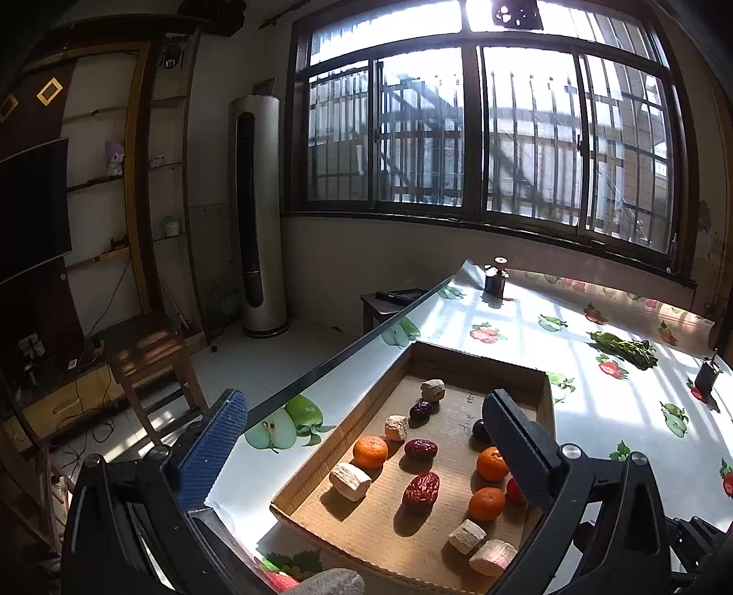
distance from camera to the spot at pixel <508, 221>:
1.31 meters
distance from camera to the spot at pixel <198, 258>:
1.65 meters
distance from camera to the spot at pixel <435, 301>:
0.60 meters
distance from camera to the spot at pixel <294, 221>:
1.92 meters
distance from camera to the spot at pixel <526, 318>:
0.56 meters
